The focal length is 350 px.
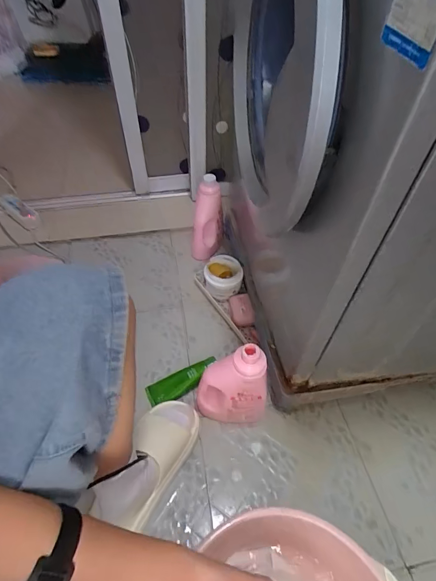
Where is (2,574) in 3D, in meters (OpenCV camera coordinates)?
(-0.185, 0.243, 0.302)

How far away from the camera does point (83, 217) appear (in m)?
1.226

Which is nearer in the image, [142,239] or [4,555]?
[4,555]

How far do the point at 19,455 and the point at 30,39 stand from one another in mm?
2132

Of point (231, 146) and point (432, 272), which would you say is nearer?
point (432, 272)

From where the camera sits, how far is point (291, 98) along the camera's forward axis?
0.538 metres

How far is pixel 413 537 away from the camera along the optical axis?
2.079 feet

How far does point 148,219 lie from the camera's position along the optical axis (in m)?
1.231

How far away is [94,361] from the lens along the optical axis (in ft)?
1.085

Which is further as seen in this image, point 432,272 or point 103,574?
point 432,272

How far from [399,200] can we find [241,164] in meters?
0.803

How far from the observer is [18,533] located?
0.307 meters

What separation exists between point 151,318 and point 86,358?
588mm

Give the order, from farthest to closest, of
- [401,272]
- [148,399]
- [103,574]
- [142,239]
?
[142,239] → [148,399] → [401,272] → [103,574]

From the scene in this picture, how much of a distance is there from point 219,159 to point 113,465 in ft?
3.159

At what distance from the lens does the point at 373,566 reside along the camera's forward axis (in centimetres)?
48.0

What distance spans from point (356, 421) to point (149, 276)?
625mm

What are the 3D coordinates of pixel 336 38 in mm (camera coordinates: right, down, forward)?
(107, -228, 320)

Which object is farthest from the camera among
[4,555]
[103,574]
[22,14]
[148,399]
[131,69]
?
[22,14]

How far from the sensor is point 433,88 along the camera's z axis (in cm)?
25.5

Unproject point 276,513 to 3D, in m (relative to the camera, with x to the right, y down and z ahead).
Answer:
(0.085, 0.323, 0.511)

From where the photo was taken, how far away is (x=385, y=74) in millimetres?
312

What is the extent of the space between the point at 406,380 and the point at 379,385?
6.0cm
